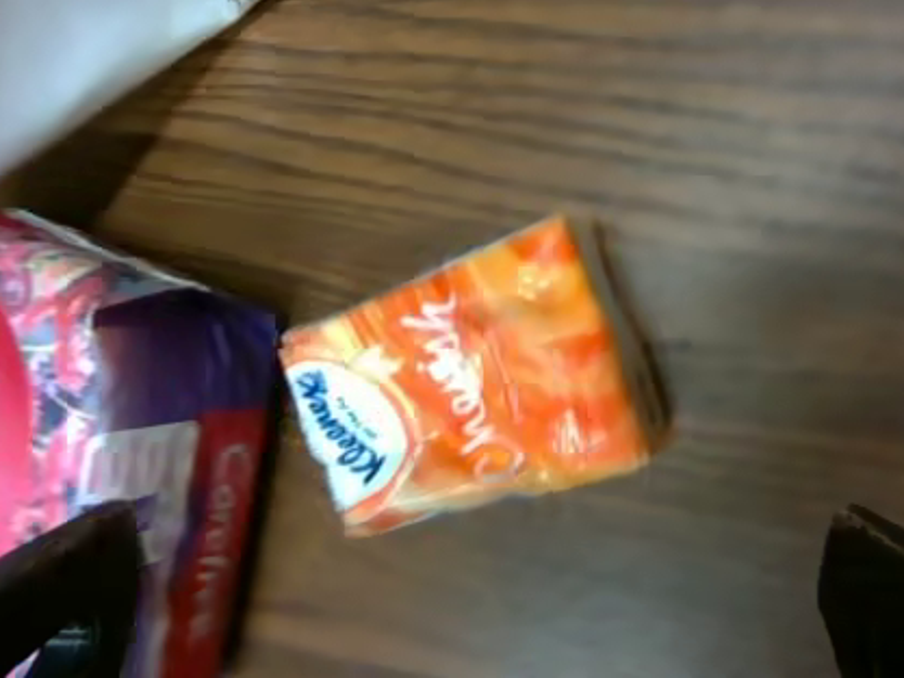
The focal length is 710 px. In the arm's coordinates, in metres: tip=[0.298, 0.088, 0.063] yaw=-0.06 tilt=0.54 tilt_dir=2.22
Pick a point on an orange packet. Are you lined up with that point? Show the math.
Orange packet: pixel (473, 401)
Going straight down, the gripper lands at: (563, 455)
Offset right in the image ≈ -0.019 m
Offset up in the image ≈ 0.010 m
Image right, in the arm's axes = (cos(yaw), sin(yaw)) = (cos(-0.06), sin(-0.06)) = (0.998, -0.060)
Image up, in the arm's axes = (-sin(yaw), cos(yaw)) = (0.060, 0.998)
Move = offset right · image right + offset up · image up = -0.019 · (0.998, -0.060) + 0.010 · (0.060, 0.998) = (-0.018, 0.011) m
New position = tip + move = (0.298, 0.088) + (-0.018, 0.011) = (0.280, 0.099) m
Distance to move = √((-0.018)² + 0.011²) = 0.021 m
Lined up (within 0.02 m)? 0.021 ≥ 0.02, so no
